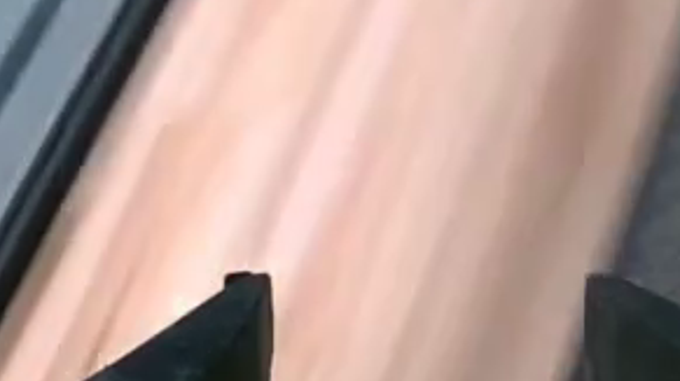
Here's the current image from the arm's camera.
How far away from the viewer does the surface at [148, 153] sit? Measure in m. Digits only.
0.444
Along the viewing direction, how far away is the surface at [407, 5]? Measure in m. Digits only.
0.432
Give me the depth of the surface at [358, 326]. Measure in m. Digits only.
0.368
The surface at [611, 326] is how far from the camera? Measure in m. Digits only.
0.095
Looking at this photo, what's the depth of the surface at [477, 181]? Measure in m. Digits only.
0.379
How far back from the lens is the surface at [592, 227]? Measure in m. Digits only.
0.354
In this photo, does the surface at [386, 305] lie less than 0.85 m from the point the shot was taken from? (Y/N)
Y
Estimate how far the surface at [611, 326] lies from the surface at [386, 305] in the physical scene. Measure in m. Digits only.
0.276
